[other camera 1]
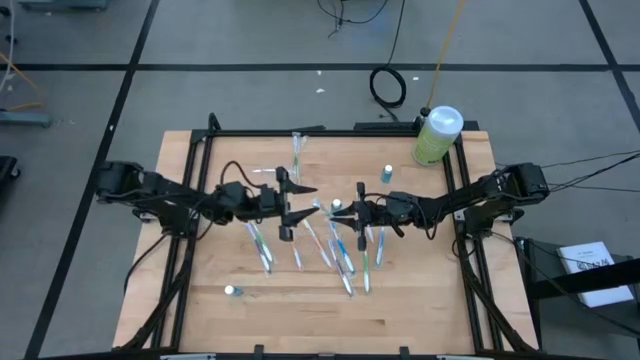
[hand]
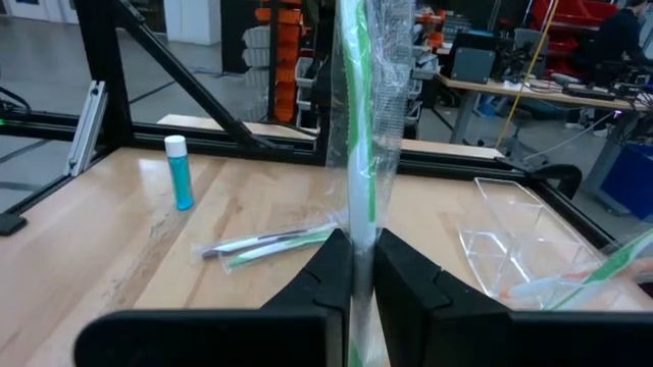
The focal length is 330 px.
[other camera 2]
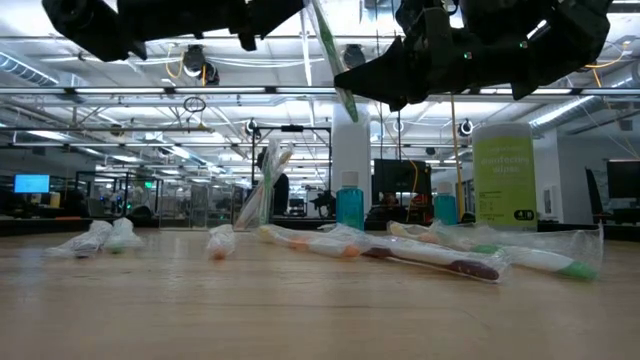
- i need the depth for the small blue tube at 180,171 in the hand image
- 396 mm
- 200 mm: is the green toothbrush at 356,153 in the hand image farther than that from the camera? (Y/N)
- N
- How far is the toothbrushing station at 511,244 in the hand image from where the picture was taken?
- 423 mm
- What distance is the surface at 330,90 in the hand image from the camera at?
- 501 mm
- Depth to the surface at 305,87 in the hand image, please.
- 2062 mm
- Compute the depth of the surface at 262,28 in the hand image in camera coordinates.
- 2372 mm
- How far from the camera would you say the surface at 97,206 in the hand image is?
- 401 mm
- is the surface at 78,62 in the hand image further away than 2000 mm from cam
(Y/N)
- Y
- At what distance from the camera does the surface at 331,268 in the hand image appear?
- 75 mm
